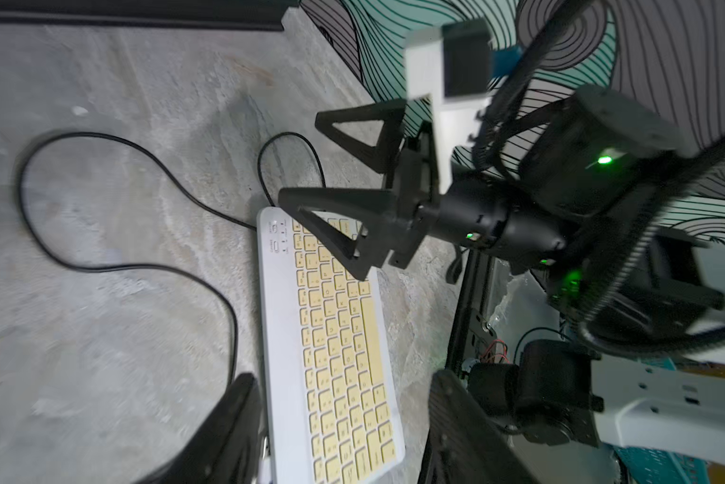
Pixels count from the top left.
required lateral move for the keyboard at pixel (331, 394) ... left
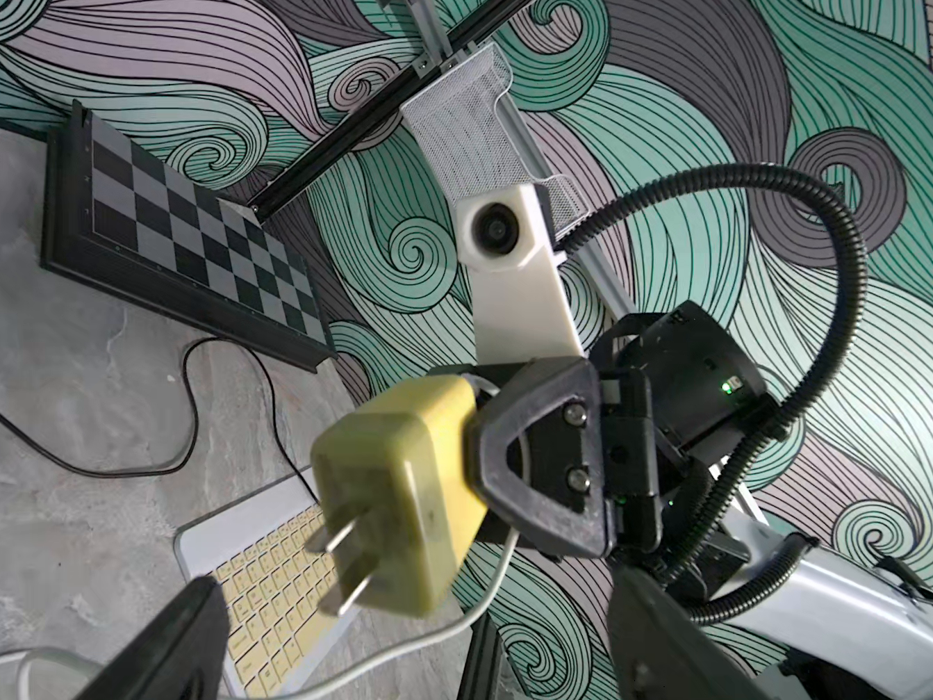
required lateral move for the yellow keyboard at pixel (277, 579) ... left
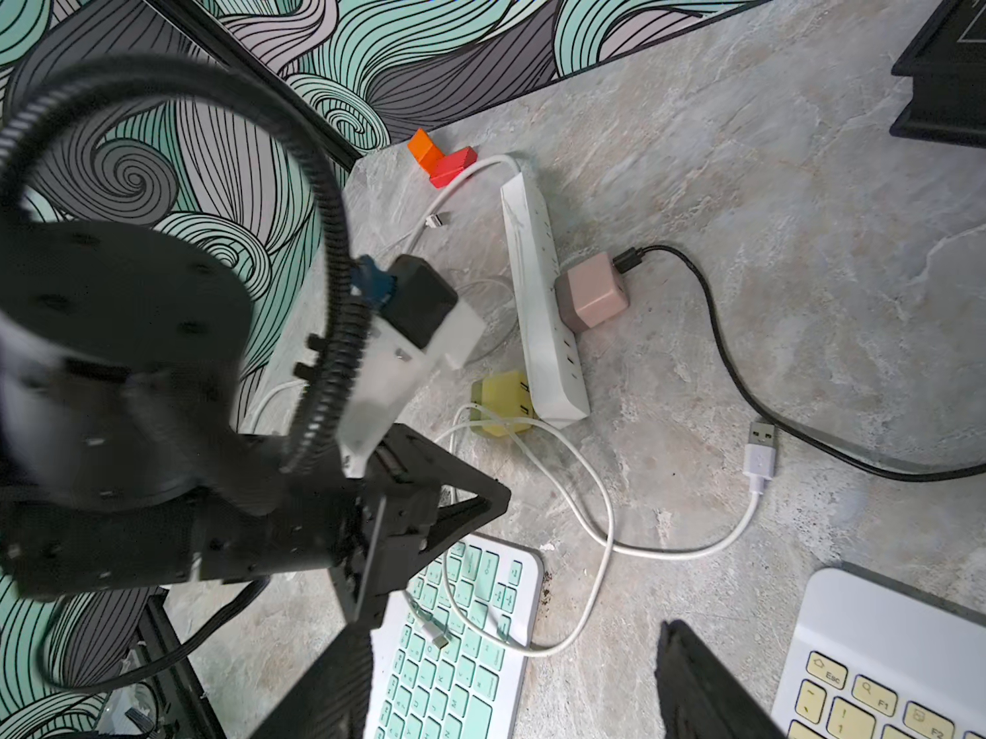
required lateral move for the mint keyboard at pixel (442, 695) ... left
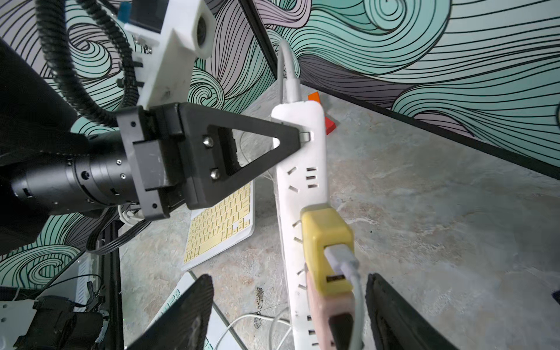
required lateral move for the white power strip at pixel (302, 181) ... right
